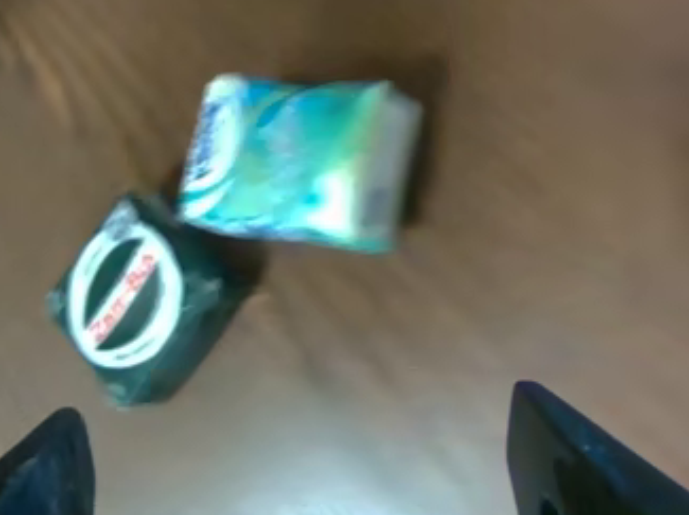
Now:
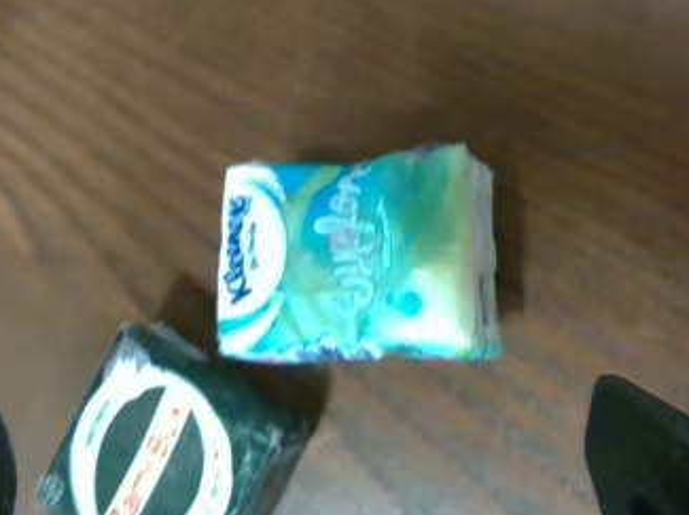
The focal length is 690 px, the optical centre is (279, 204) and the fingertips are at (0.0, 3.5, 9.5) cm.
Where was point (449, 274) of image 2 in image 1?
[347, 183]
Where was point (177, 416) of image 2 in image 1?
[148, 261]
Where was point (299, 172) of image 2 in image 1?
[263, 88]
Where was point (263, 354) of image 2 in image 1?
[213, 222]
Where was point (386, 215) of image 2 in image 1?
[312, 130]
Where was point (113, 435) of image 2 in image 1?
[103, 269]
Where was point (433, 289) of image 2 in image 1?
[334, 192]
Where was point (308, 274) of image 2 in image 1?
[252, 166]
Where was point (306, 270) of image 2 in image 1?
[250, 163]
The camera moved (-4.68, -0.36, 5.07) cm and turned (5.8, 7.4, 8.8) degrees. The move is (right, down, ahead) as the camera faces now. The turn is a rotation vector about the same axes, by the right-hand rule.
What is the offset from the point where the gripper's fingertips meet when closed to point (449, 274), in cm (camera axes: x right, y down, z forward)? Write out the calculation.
Same point in image 1: (347, 183)
Lens distortion: small
Without the rotation = (347, 183) rotated by (-5.8, -7.4, -8.8) degrees = (259, 249)
Shift in x = 259 - 449 = -190 px
Pixels from centre = 259 - 279 = -20 px
Depth = (focal length * move right - pixels from centre * move ahead) / shift = (690 * (-4.68) - (-20) * 5.07) / (-190) = (-3229.2 - (-101.4)) / (-190) = -3127.8 / (-190) = 16.5 cm
Right of the camera = (x - centre x) * depth / focal length = (449 - 279) * 16.5 / 690 = 4.1 cm
Down from the camera = (y - centre y) * depth / focal length = (274 - 204) * 16.5 / 690 = 1.7 cm
Offset = (right, down, depth) - fingertips = (4.1, 1.7, 16.5) - (0.0, 3.5, 9.5) = (4.1, -1.8, 7.0) cm
Would the fingertips close on that exact spot? no
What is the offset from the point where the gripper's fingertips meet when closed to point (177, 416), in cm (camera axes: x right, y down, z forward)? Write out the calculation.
Same point in image 1: (148, 261)
Lens distortion: small
Without the rotation = (148, 261) rotated by (-5.8, -7.4, -8.8) degrees = (67, 363)
Shift in x = 67 - 177 = -110 px
Pixels from centre = 67 - 279 = -212 px
Depth = (focal length * move right - pixels from centre * move ahead) / shift = (690 * (-4.68) - (-212) * 5.07) / (-110) = (-3229.2 - (-1074.84)) / (-110) = -2154.36 / (-110) = 19.6 cm
Right of the camera = (x - centre x) * depth / focal length = (177 - 279) * 19.6 / 690 = -2.9 cm
Down from the camera = (y - centre y) * depth / focal length = (416 - 204) * 19.6 / 690 = 6.0 cm
Offset = (right, down, depth) - fingertips = (-2.9, 6.0, 19.6) - (0.0, 3.5, 9.5) = (-2.9, 2.5, 10.1) cm
Would the fingertips close on that exact spot? no
